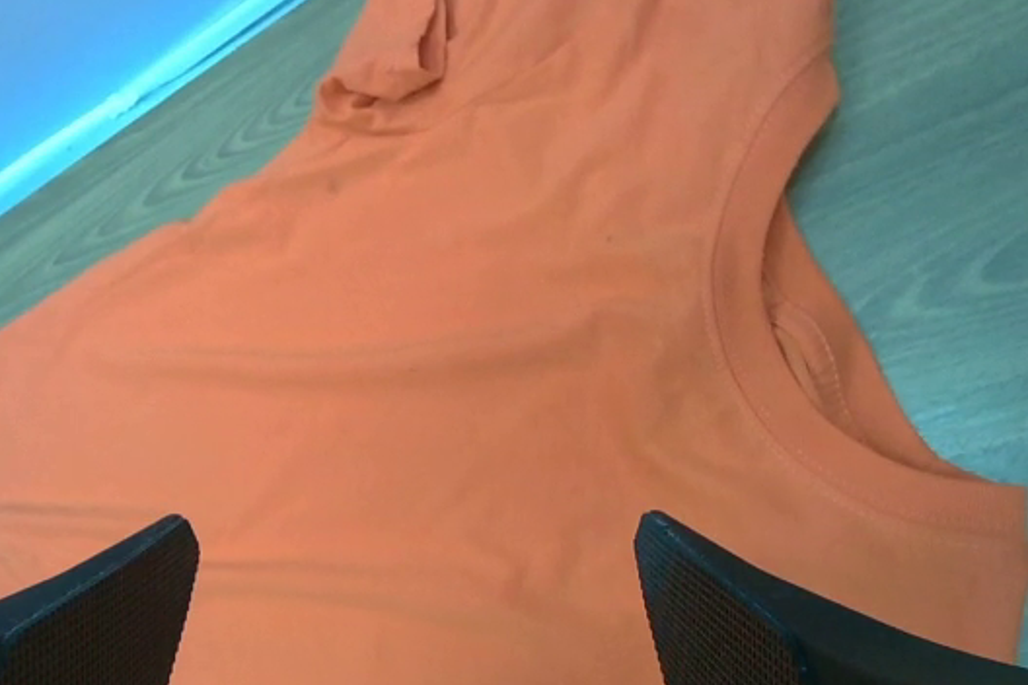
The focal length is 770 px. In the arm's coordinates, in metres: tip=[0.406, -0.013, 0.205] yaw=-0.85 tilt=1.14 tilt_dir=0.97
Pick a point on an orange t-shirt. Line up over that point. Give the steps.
Orange t-shirt: pixel (520, 308)
Going straight down, the gripper lands at: (646, 555)
Error right in the image ≈ -0.049 m
Error up in the image ≈ 0.114 m
Image right, in the arm's axes = (cos(yaw), sin(yaw)) = (cos(-0.85), sin(-0.85)) = (0.660, -0.751)
Image up, in the arm's axes = (-sin(yaw), cos(yaw)) = (0.751, 0.660)
Move = error right × image right + error up × image up = -0.049 × (0.660, -0.751) + 0.114 × (0.751, 0.660) = (0.053, 0.112) m
New position = tip + move = (0.406, -0.013) + (0.053, 0.112) = (0.459, 0.099) m
Distance to move = √(0.053² + 0.112²) = 0.124 m
Lined up already (within 0.02 m)? 0.124 ≥ 0.02, so no
